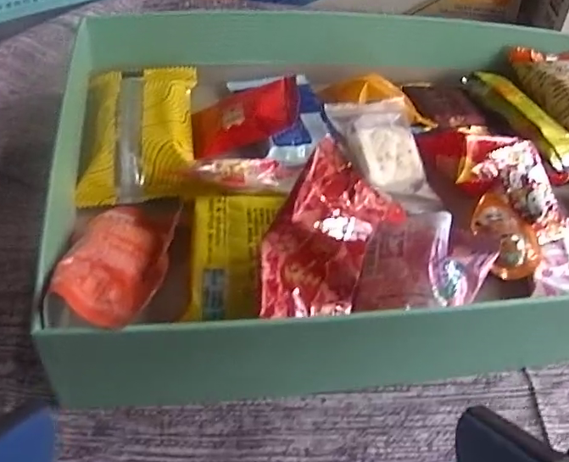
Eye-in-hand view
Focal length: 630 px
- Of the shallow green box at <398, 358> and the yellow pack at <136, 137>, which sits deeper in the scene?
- the yellow pack
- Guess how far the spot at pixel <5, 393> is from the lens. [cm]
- around 24.7 centimetres
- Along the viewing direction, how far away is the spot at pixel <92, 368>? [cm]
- around 22.6 centimetres
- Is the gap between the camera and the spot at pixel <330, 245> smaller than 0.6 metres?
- yep
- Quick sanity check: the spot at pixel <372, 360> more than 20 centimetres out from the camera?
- yep
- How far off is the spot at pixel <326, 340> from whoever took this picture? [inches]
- around 9.2 inches
